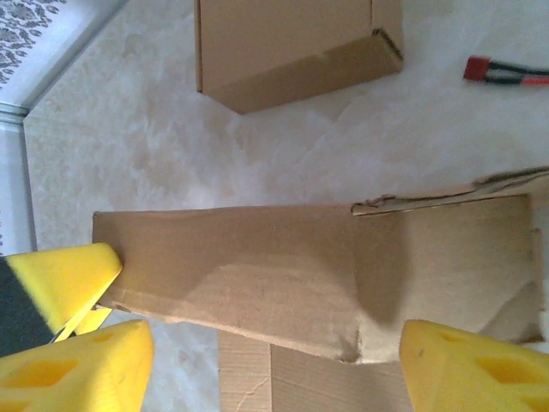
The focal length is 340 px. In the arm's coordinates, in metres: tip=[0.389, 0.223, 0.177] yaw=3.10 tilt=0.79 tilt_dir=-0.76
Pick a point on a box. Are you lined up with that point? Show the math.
Box: pixel (268, 53)
Spot straight below the gripper: (301, 326)
Error right in the picture: about -0.085 m
Error up in the picture: about 0.149 m
Picture right, in the arm's axes = (cos(yaw), sin(yaw)) = (cos(3.10), sin(3.10)) = (-0.999, 0.042)
Picture up, in the arm's axes = (-sin(yaw), cos(yaw)) = (-0.042, -0.999)
Move = error right * picture right + error up * picture up = -0.085 * (-0.999, 0.042) + 0.149 * (-0.042, -0.999) = (0.079, -0.152) m
Target = tip + move = (0.389, 0.223) + (0.079, -0.152) = (0.468, 0.071) m
Length of the move = sqrt(0.079^2 + (-0.152)^2) = 0.171 m
Lined up (within 0.02 m)? 0.171 >= 0.02, so no
